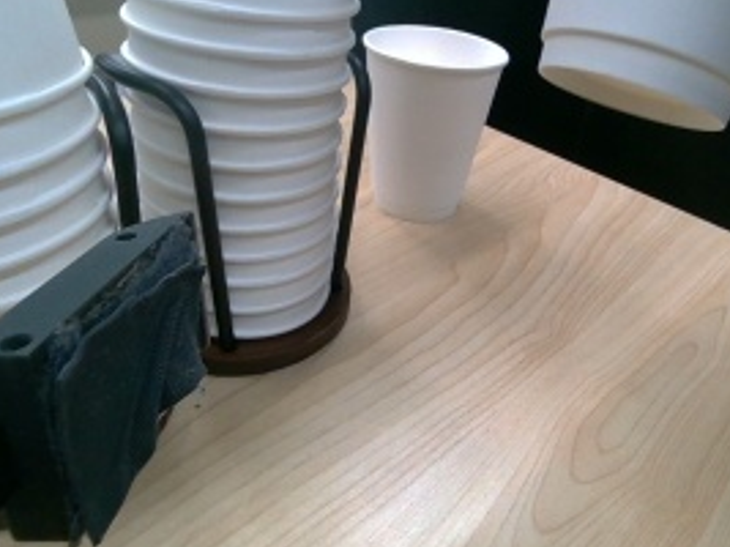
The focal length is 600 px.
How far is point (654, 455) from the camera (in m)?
0.255
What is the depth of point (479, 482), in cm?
23.3
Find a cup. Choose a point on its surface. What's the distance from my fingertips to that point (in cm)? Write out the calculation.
Where the fingertips would meet: at (474, 266), depth ≈ 11.4 cm
Cup: at (433, 67), depth ≈ 32.7 cm
Forward = object depth − fingertip depth = 32.7 − 11.4 = 21.3 cm
Right of the fingertips ≈ -0.4 cm
Down from the fingertips ≈ -9.6 cm
Distance = √(forward² + right² + down²) = √(21.3² + (-0.4)² + (-9.6)²) = 23.4 cm
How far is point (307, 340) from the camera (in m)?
0.273
